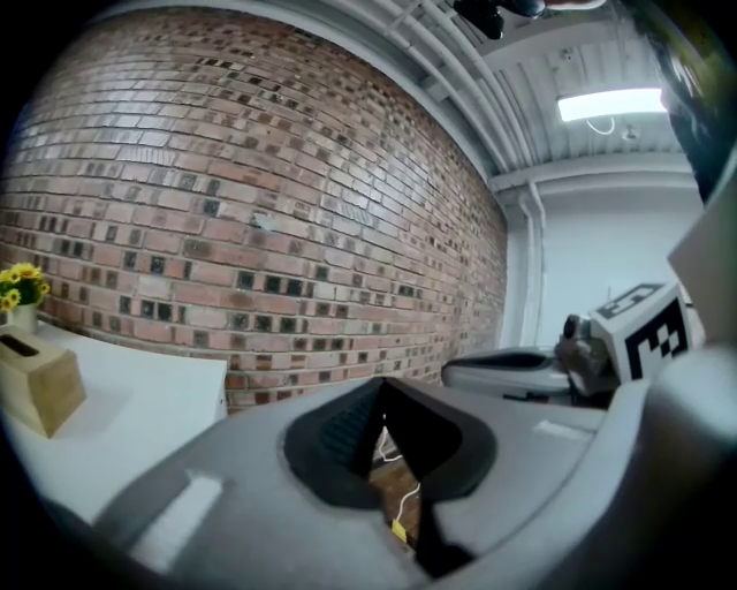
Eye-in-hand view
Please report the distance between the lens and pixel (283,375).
around 46.7 cm
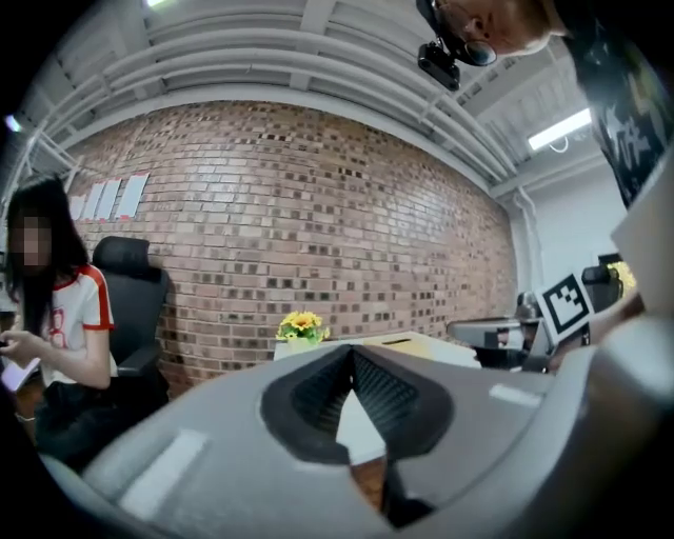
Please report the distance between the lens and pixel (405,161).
around 109.5 cm
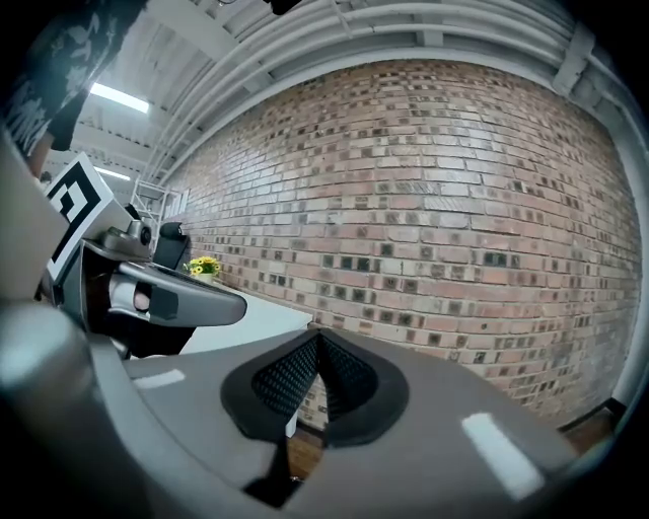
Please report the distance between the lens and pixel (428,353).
around 41.2 cm
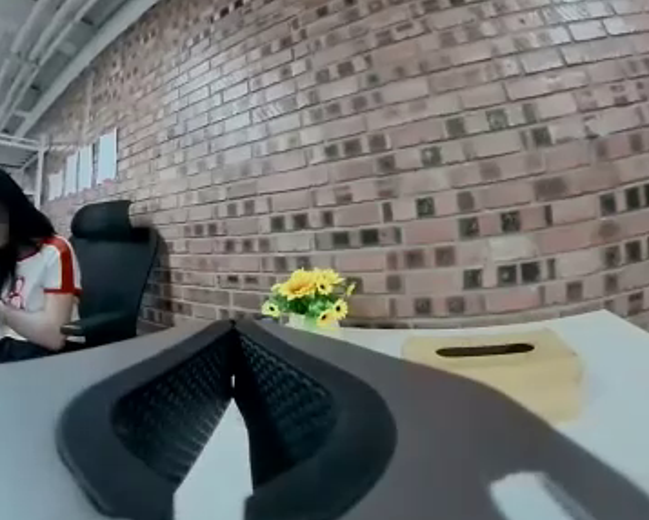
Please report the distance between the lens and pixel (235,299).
around 86.6 cm
